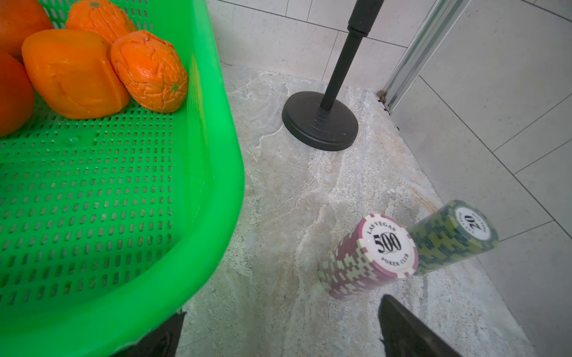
fingers to the green basket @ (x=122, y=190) forward along the tool axis: 97 mm
left or right from the fingertips to the green basket: left
the orange @ (x=76, y=82) distance from fingertips: 247 mm
in-hand camera vertical offset from the tool axis to the green basket: up 7 mm
